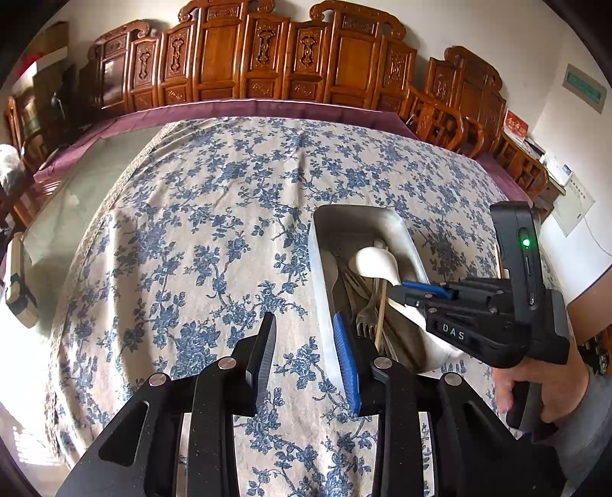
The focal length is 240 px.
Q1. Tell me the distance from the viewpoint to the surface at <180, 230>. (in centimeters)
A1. 30.0 cm

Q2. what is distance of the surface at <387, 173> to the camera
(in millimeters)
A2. 455 mm

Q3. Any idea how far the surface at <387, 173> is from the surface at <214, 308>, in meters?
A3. 0.419 m

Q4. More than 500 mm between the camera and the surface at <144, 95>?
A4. yes

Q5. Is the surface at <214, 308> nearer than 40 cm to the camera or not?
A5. yes

